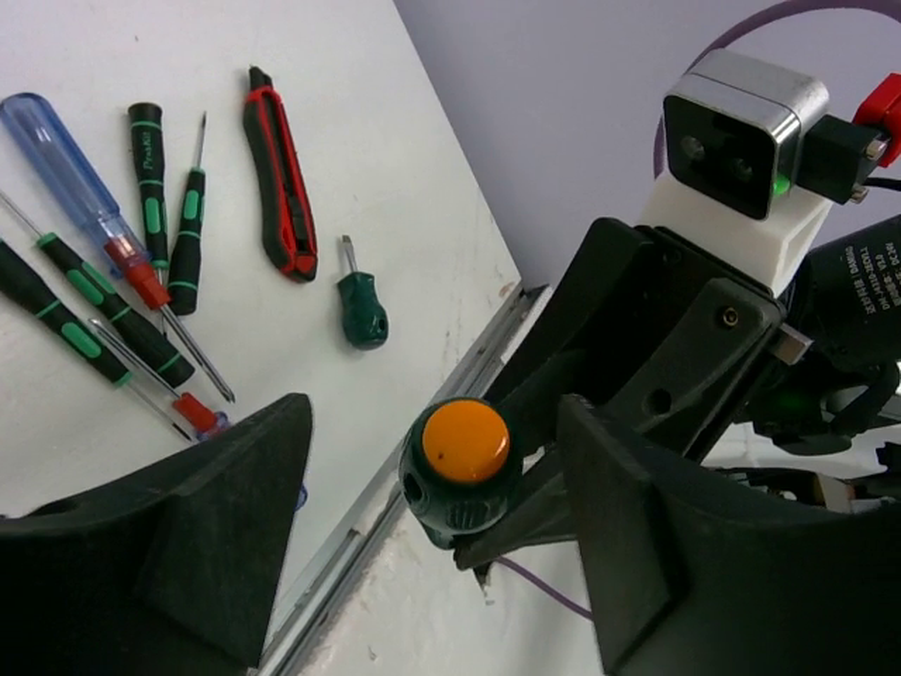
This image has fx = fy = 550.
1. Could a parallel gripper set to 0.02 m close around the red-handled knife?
No
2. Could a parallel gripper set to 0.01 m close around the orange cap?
No
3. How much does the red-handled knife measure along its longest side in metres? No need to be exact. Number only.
0.16
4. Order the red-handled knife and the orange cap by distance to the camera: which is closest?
orange cap
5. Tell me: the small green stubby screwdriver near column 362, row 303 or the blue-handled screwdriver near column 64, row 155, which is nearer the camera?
blue-handled screwdriver
